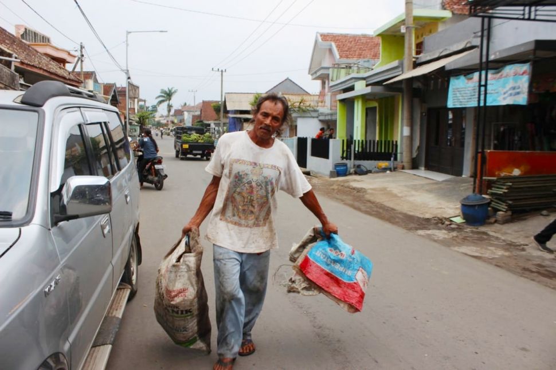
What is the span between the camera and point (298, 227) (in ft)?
27.4

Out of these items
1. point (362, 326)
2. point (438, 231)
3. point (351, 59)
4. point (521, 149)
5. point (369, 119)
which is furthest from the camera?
point (351, 59)

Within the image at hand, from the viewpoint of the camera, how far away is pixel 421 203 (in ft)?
37.7

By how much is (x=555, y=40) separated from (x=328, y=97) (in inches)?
886

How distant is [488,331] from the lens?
411 cm

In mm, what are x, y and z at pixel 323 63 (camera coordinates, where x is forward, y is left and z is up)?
(32656, -3016, 8023)

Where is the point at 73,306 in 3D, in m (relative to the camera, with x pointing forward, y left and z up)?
(2.36, 0.98, -0.58)

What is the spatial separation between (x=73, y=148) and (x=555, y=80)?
10788 millimetres

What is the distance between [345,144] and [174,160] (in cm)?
1132

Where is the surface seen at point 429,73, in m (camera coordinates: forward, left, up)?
(14.00, -4.30, 3.18)

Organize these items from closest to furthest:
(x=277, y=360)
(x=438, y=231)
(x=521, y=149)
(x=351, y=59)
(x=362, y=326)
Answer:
(x=277, y=360)
(x=362, y=326)
(x=438, y=231)
(x=521, y=149)
(x=351, y=59)

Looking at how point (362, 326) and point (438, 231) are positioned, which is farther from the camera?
point (438, 231)

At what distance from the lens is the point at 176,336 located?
3332mm

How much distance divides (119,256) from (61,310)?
1.62 meters

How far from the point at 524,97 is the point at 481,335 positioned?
7589mm

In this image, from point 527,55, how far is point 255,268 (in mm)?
9070

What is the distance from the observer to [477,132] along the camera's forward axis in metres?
9.62

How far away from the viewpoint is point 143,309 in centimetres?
449

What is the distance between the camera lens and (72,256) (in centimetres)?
244

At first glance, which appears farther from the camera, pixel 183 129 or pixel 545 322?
pixel 183 129

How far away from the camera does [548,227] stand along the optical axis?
699 centimetres

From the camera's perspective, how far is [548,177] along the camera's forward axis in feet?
30.8

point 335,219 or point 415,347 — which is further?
point 335,219
